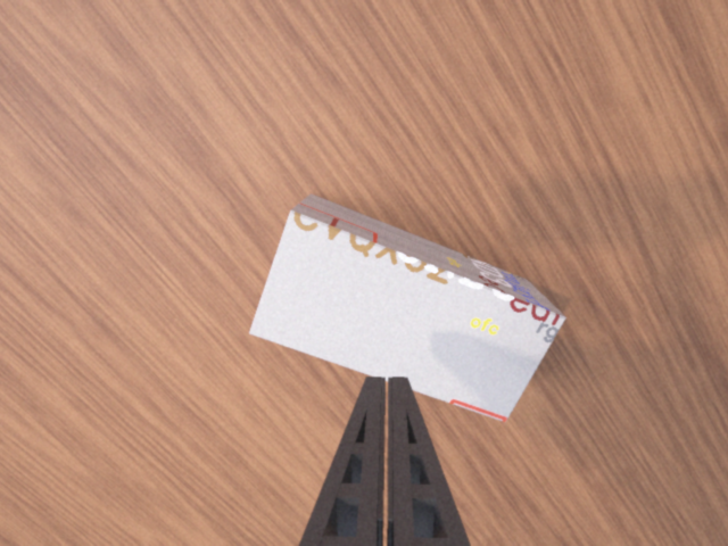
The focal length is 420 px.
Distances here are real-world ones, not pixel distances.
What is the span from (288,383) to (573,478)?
17.1cm

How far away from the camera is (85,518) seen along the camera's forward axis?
0.25 metres

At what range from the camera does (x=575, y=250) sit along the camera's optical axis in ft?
0.64

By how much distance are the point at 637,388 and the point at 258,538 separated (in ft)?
0.76

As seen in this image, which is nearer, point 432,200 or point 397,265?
point 397,265

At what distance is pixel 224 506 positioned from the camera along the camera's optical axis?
249 mm

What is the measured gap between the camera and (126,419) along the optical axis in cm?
23.2

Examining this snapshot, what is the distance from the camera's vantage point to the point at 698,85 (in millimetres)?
172

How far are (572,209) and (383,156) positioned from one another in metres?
0.09

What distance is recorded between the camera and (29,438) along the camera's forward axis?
0.24m

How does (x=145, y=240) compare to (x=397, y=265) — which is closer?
(x=397, y=265)

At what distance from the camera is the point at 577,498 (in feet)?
0.79

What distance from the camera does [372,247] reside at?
0.15 meters

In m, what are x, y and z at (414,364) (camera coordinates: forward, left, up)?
(0.164, -0.020, -0.036)

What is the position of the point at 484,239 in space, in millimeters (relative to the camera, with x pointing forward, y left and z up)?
(195, -57, 16)

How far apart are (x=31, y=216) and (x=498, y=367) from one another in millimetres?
216

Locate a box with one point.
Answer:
(404, 308)
